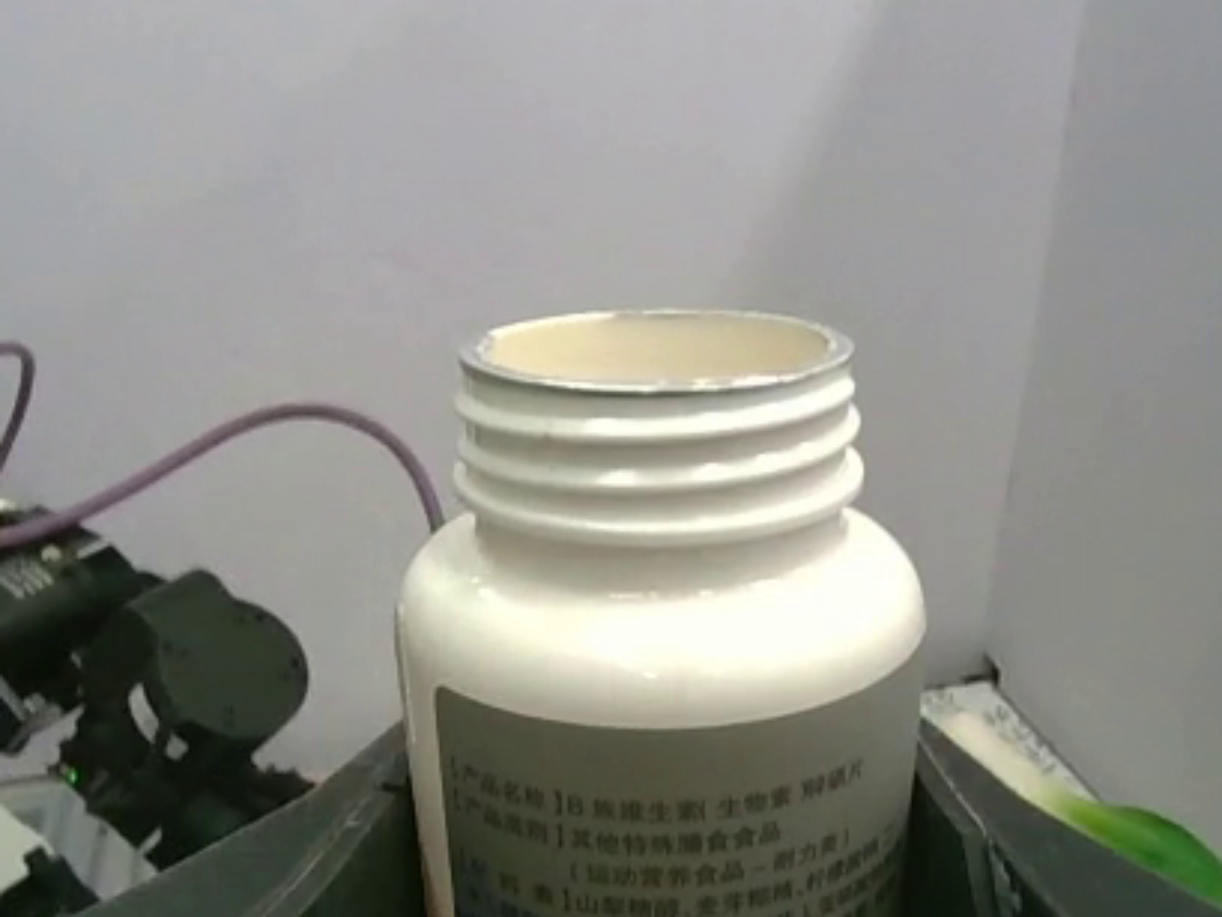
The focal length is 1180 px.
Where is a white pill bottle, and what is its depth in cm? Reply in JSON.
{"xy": [658, 643], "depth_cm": 9.2}
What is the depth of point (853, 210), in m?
0.92
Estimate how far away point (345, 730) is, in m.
0.99
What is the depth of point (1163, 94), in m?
0.83
